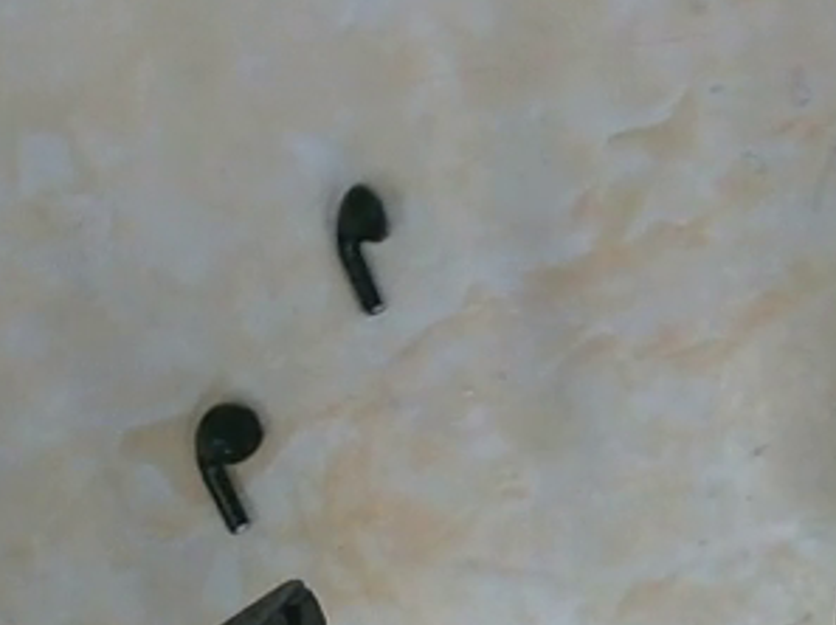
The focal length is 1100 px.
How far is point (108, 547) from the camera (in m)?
0.279
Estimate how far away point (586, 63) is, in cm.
29.7
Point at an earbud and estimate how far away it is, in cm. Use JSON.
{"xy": [229, 434], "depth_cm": 27.8}
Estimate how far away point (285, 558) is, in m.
0.289
